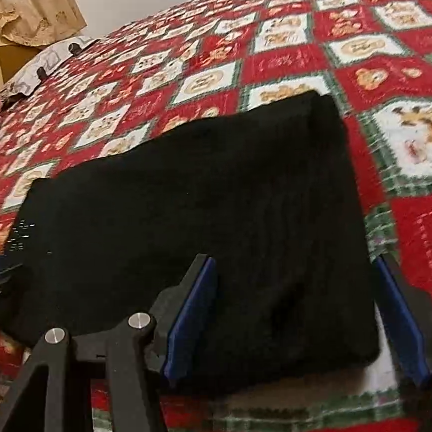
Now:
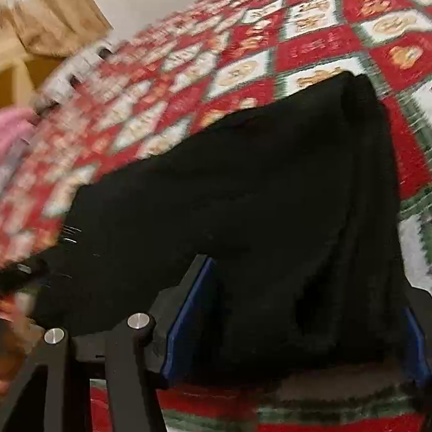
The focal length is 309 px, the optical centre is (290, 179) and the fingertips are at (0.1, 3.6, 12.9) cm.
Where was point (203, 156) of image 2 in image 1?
[167, 160]
